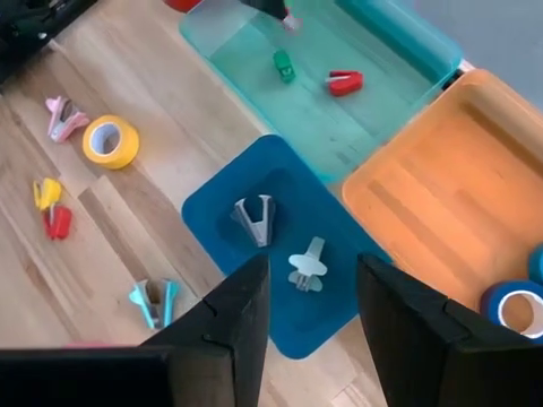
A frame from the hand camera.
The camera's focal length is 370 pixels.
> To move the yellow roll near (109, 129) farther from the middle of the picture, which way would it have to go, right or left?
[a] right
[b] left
b
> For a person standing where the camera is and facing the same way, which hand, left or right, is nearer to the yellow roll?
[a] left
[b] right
a
